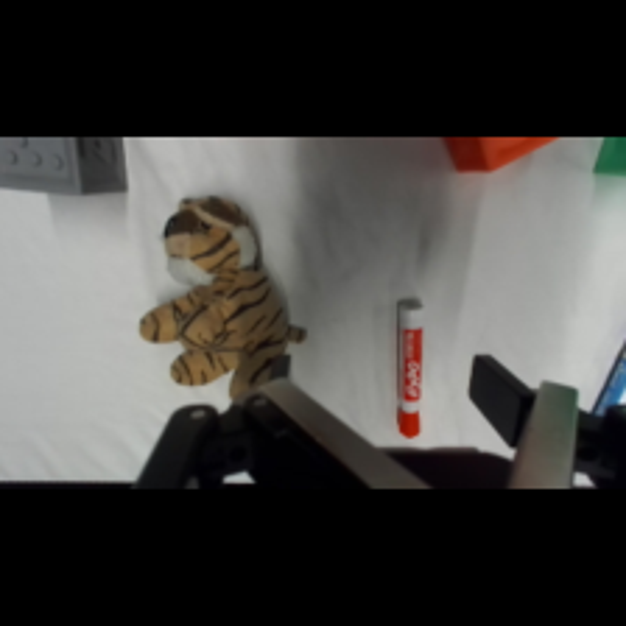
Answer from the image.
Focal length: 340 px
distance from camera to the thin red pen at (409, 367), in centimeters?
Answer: Estimated at 27.2 centimeters.
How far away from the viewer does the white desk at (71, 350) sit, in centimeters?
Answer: I'd say 28.8 centimeters.
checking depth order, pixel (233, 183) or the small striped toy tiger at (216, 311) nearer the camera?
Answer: I'd say the small striped toy tiger at (216, 311).
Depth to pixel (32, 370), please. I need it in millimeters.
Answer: The camera is 294 millimeters from pixel (32, 370).
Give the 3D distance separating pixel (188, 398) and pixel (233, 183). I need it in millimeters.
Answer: 189 millimeters
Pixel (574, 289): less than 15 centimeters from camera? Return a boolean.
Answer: false
